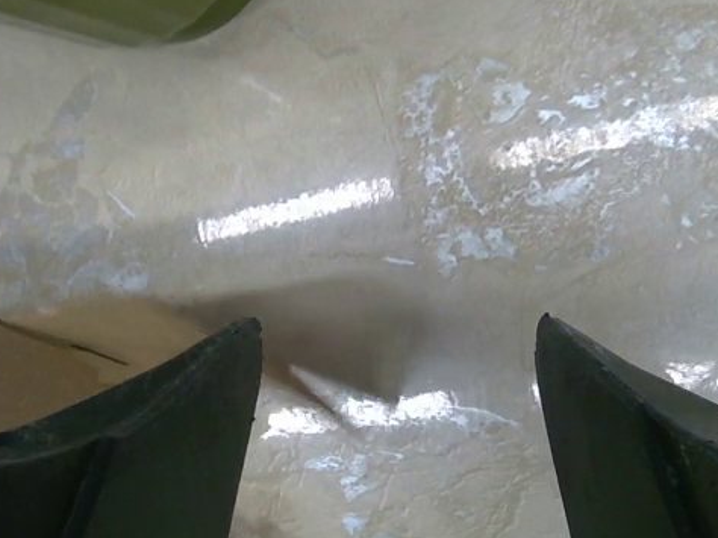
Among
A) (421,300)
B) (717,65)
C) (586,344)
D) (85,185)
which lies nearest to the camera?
(586,344)

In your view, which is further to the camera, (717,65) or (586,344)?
(717,65)

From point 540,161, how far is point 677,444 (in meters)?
0.152

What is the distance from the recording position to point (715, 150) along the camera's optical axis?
187mm

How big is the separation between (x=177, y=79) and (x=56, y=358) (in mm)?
126

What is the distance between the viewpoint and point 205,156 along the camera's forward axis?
0.260 meters

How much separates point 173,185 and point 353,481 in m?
0.149

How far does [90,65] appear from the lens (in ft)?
0.912

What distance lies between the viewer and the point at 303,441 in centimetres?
25.5

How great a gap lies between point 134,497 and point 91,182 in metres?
0.233

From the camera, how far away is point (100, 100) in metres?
0.278

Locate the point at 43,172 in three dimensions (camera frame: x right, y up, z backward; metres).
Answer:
(-0.151, 0.047, -0.294)

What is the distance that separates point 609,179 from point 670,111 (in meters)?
0.029

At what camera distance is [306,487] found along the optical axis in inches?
10.09

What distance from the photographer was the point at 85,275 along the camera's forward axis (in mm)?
290

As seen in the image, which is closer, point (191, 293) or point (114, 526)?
point (114, 526)

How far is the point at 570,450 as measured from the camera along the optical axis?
11.7 cm

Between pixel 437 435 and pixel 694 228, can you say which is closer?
pixel 694 228

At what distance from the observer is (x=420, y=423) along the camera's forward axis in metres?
0.235

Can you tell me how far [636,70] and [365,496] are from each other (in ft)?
0.630

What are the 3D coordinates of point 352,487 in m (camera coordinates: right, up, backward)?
(-0.002, -0.090, -0.248)

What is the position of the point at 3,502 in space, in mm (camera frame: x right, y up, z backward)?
(-33, -21, -57)

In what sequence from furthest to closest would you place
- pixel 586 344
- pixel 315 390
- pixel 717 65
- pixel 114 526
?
1. pixel 315 390
2. pixel 717 65
3. pixel 586 344
4. pixel 114 526
